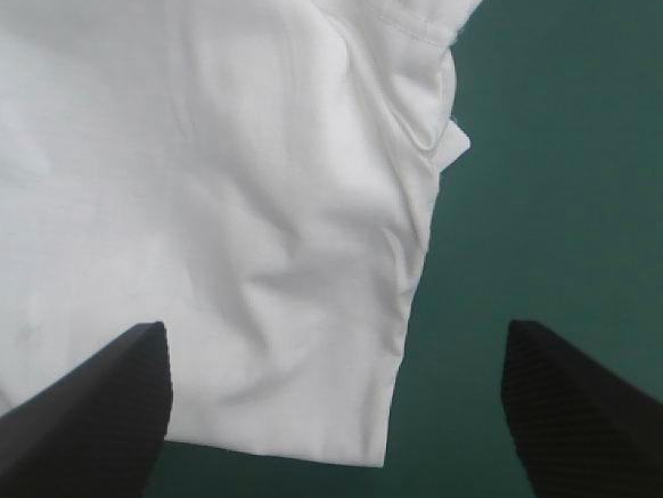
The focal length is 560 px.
The camera's distance to the T-shirt at (191, 195) comes out to 0.264 m.
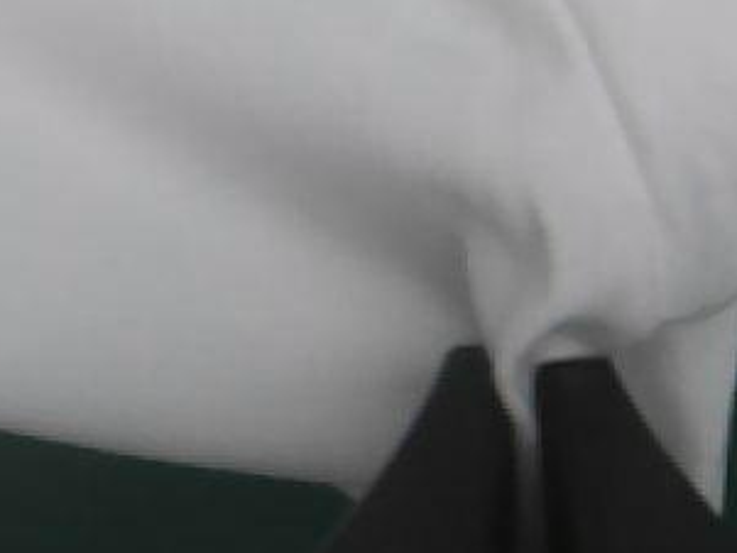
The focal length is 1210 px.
The camera's distance to the point at (520, 475) comes out to 0.114 m.
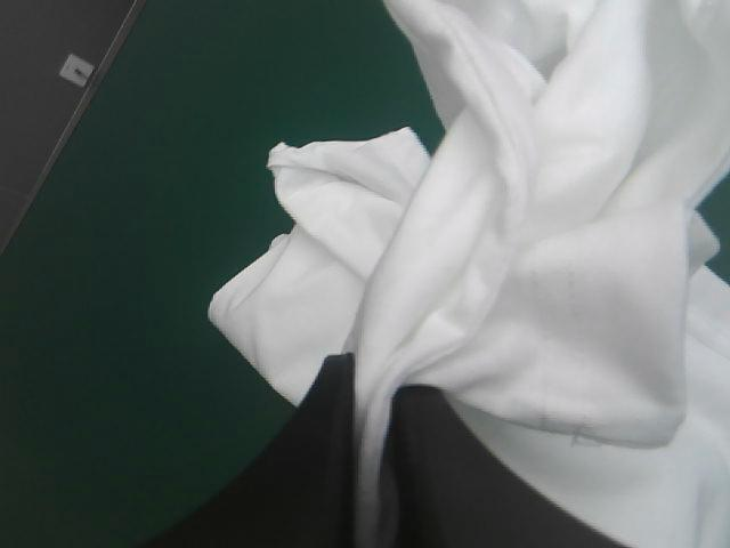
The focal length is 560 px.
The camera's distance to the point at (568, 520) comes out to 0.065 m.
